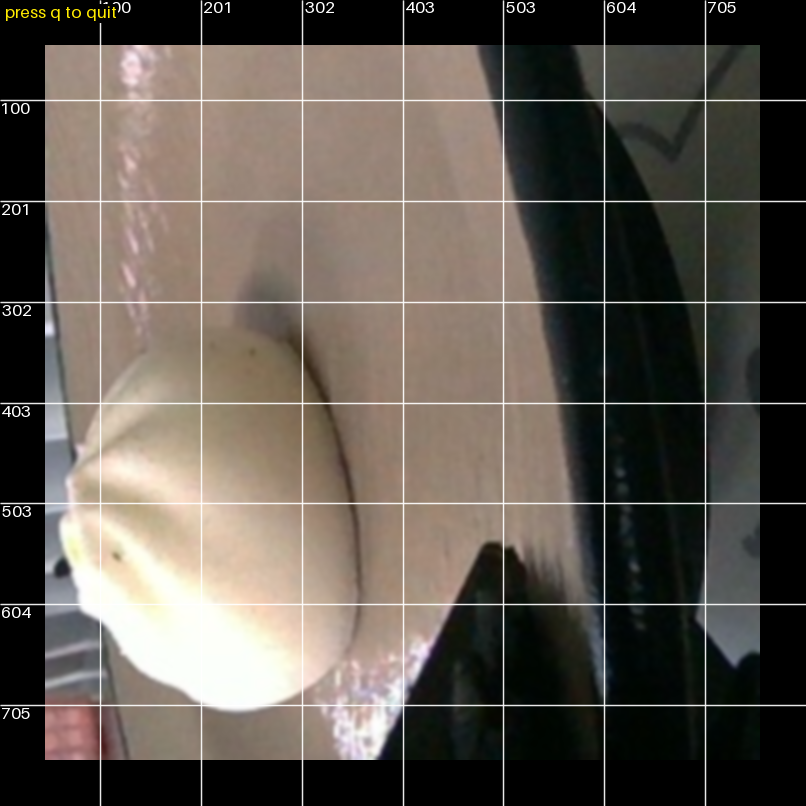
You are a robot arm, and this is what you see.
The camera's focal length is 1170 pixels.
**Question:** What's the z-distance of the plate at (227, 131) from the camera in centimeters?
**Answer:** about 18.6 centimeters

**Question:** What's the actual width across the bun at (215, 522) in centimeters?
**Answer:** about 4.2 centimeters

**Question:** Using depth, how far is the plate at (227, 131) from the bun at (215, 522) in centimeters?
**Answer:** about 6.5 centimeters

